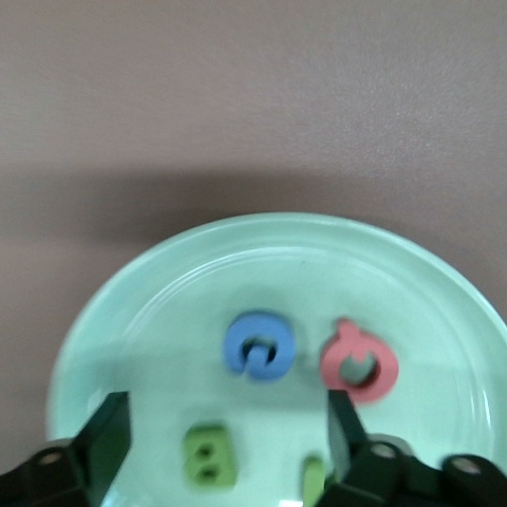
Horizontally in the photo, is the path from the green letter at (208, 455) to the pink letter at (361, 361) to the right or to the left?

Right.

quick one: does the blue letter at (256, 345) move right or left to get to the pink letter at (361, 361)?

Right.

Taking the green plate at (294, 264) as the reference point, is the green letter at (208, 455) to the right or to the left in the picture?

Left.

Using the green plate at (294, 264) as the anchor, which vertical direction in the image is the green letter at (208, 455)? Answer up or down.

Down.

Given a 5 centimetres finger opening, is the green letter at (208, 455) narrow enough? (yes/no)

Yes.

